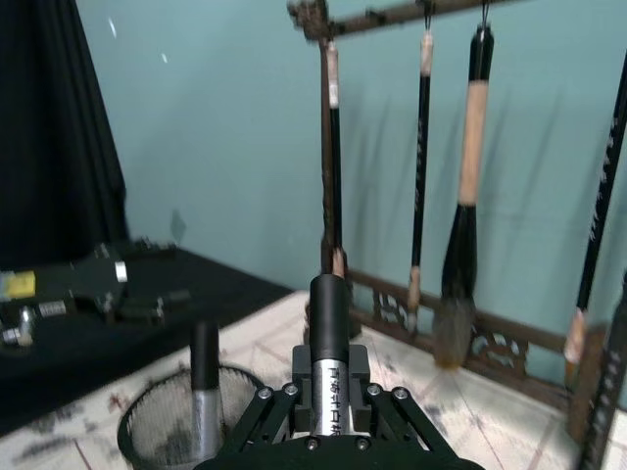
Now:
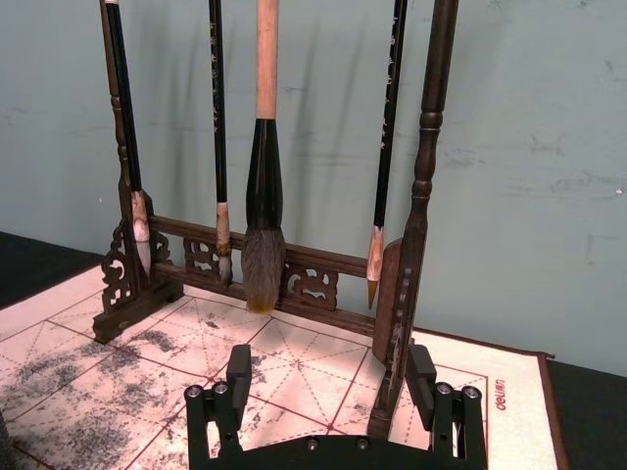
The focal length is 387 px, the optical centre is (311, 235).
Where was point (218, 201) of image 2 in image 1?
[413, 265]
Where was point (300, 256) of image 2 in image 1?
[489, 322]
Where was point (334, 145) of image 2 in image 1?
[520, 207]
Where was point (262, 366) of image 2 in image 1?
[441, 417]
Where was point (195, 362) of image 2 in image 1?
hidden
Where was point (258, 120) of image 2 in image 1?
[460, 206]
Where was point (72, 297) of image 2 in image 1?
[272, 324]
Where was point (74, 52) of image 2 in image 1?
[281, 122]
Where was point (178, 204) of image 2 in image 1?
[358, 250]
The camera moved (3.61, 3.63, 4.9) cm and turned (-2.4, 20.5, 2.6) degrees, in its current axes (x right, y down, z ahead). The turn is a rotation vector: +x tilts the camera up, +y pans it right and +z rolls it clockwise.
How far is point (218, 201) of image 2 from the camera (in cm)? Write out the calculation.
In image 1: (413, 265)
Lens distortion: small
With the camera's turn undone = (413, 265) rotated by (2.4, -20.5, -2.6) degrees = (273, 247)
Shift in x = 273 - 218 = 55 px
Pixels from centre = 273 - 311 = -38 px
Depth = (focal length · move right - pixels from centre · move ahead) / shift = (387 · 3.61 - (-38) · 4.9) / 55 = (1397.07 - (-186.2)) / 55 = 1583.27 / 55 = 28.8 cm
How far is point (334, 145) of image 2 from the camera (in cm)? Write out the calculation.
In image 1: (520, 207)
Lens distortion: small
With the camera's turn undone = (520, 207) rotated by (2.4, -20.5, -2.6) degrees = (363, 189)
Shift in y = 189 - 145 = 44 px
Pixels from centre = 189 - 235 = -46 px
Depth = (focal length · move down - pixels from centre · move ahead) / shift = (387 · 3.63 - (-46) · 4.9) / 44 = (1404.81 - (-225.4)) / 44 = 1630.21 / 44 = 37.1 cm
